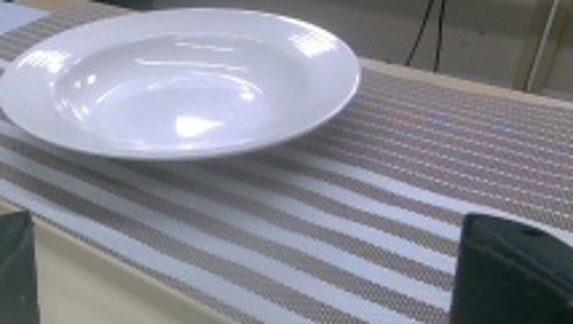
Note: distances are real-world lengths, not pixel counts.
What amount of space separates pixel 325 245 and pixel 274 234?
0.024m

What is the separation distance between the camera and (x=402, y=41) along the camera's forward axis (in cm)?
149.8

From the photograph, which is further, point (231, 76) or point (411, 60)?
point (411, 60)

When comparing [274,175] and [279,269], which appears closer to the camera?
[279,269]

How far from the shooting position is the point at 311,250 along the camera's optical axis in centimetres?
26.4

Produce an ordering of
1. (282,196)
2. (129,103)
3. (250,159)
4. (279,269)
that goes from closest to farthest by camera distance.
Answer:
1. (279,269)
2. (282,196)
3. (250,159)
4. (129,103)

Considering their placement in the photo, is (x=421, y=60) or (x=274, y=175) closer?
(x=274, y=175)

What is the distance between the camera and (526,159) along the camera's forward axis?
13.42 inches

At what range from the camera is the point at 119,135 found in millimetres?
326

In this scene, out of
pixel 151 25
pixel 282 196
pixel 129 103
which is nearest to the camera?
pixel 282 196

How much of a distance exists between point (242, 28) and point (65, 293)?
0.817 ft

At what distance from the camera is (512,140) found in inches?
14.16

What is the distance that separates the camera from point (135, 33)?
16.24 inches

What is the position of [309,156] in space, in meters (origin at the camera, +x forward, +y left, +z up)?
(0.333, -0.011, 0.003)

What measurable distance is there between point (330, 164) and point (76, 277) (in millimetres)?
153

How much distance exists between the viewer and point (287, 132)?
284mm

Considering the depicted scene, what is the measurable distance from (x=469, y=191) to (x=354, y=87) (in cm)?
8.0

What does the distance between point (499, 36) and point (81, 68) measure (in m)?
1.229

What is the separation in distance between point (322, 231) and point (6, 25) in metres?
0.384

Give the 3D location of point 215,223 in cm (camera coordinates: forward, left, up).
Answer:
(27.6, 3.4, -2.9)

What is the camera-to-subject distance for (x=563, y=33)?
4.536 feet

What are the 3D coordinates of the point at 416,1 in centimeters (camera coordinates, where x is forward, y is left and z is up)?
(144.8, -29.2, 37.0)

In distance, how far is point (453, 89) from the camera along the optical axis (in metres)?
0.439
